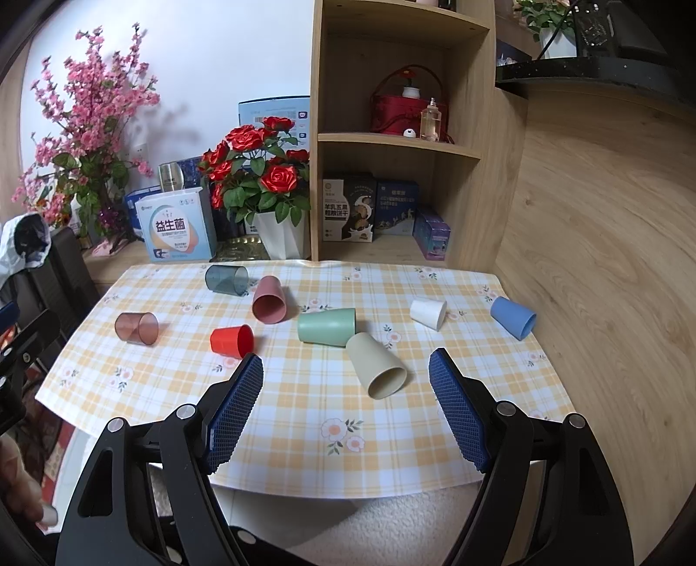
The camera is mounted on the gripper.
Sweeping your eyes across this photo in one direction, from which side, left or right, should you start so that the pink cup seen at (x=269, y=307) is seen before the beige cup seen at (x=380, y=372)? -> Left
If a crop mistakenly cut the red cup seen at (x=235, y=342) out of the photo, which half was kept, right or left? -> Right
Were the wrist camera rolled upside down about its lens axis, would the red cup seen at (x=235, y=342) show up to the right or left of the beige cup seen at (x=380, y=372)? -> Right
